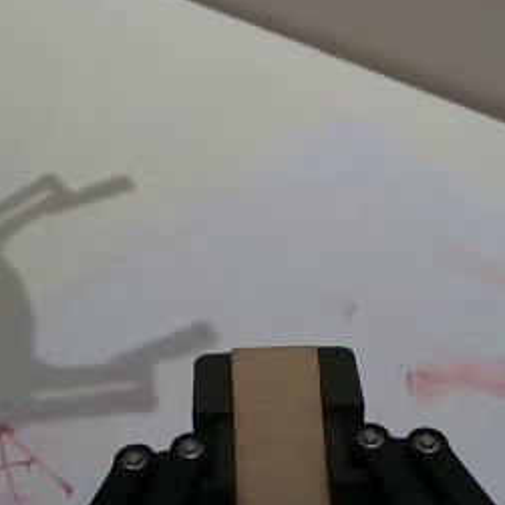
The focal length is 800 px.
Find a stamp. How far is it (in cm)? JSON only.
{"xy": [278, 447], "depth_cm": 14.5}
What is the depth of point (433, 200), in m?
0.35
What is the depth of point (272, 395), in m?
0.15
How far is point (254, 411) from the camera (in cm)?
15.0
